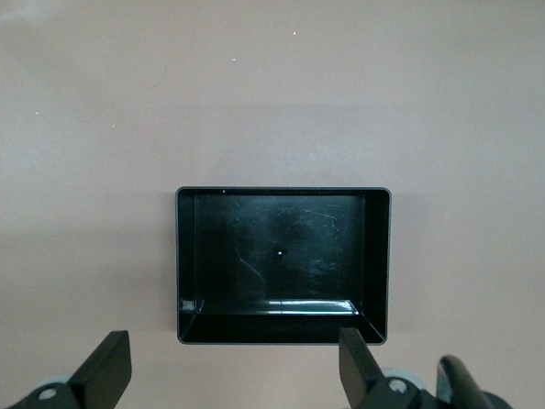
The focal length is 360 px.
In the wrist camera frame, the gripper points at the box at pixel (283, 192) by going up.
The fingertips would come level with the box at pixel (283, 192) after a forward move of seventeen inches.
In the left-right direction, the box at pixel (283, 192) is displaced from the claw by two inches to the right.
